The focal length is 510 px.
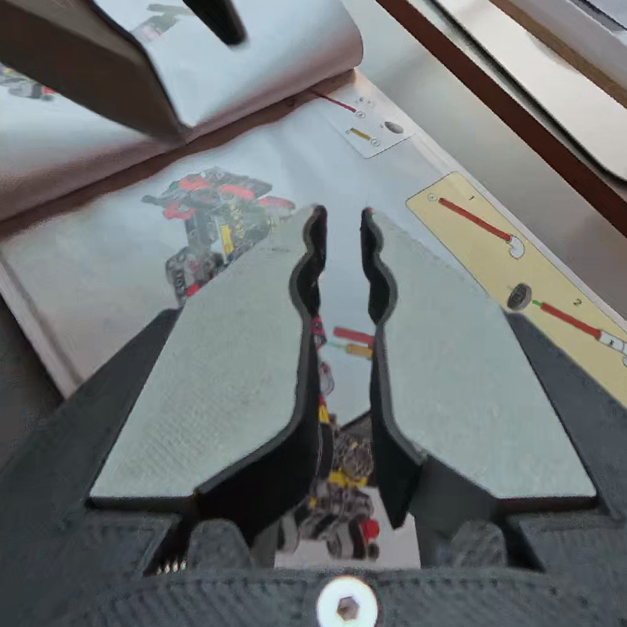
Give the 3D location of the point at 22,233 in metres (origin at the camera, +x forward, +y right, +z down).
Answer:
(0.194, -0.107, -0.031)

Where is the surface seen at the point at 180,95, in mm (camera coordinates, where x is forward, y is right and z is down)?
(215, -57, -96)

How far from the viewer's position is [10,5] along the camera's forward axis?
9.8cm

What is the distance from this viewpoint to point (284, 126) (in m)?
0.23

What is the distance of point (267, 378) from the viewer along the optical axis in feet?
0.27

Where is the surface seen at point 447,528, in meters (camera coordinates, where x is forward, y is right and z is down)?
(0.073, 0.019, 0.029)

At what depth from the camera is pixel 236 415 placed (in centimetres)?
7.8

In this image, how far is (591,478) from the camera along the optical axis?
67 mm

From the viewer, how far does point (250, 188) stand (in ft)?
0.71

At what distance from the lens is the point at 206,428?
7.6 cm

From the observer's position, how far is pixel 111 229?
0.20m

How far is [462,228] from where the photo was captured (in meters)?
0.22
